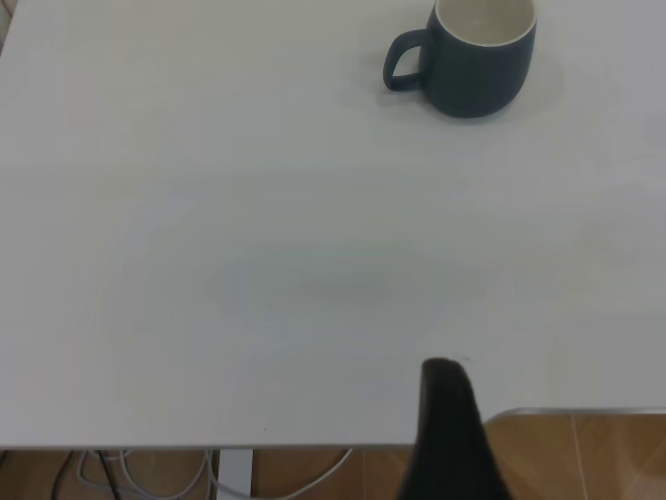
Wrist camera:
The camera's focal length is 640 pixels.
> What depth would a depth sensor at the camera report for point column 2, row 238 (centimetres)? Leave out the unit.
52.3
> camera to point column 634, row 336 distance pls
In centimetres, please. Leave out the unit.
48.0
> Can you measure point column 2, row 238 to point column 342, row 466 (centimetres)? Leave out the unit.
88.0
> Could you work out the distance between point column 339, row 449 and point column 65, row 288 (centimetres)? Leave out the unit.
24.7
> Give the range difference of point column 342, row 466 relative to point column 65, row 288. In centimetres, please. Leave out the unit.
74.1
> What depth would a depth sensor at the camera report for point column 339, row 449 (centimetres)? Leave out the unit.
45.2
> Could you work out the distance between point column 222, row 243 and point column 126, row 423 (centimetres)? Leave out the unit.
15.4
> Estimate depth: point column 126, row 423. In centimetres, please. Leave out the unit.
45.6
